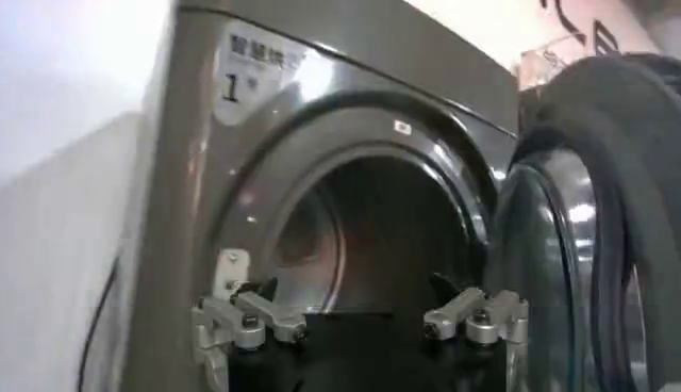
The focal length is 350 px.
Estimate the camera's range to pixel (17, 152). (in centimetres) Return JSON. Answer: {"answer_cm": 83.3}
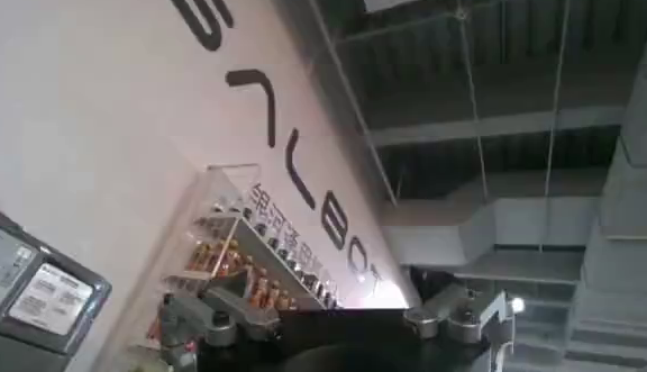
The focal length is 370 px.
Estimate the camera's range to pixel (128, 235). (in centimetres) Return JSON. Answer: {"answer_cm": 154.2}
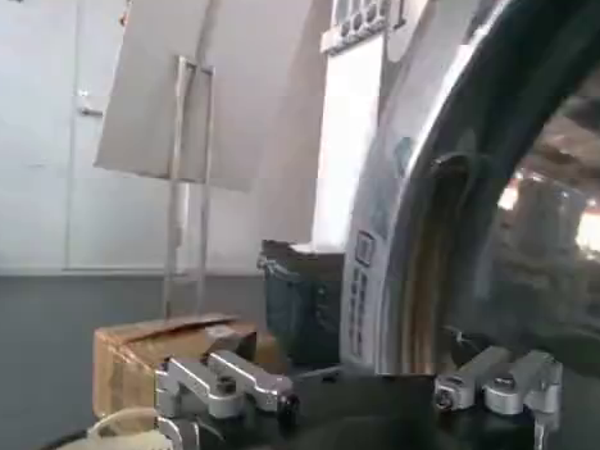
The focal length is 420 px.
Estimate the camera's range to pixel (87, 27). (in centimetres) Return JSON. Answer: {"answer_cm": 284.6}
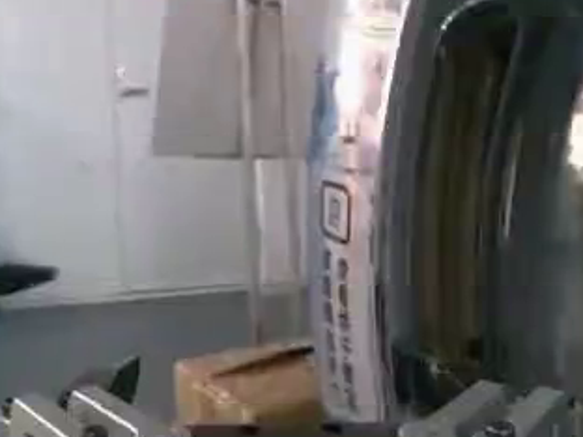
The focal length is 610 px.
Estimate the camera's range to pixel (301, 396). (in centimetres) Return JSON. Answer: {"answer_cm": 105.2}
